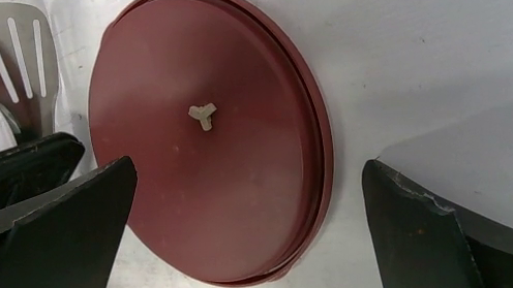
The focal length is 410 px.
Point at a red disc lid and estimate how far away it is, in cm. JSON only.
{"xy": [231, 193], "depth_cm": 17.5}
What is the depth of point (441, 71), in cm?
13.0
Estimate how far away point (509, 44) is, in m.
0.118
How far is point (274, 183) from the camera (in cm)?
16.1
